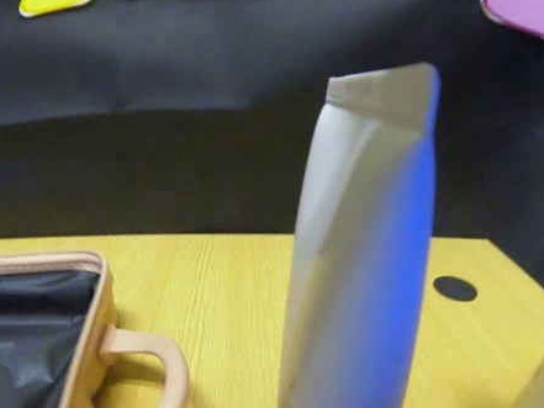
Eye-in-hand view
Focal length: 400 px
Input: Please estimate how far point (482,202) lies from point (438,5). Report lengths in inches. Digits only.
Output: 11.9
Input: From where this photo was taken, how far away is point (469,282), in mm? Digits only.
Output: 401
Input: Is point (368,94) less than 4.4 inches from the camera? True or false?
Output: true
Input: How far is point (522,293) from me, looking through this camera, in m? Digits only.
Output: 0.381
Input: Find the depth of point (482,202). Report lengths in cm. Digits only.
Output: 47.6
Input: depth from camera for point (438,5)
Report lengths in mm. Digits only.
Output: 373
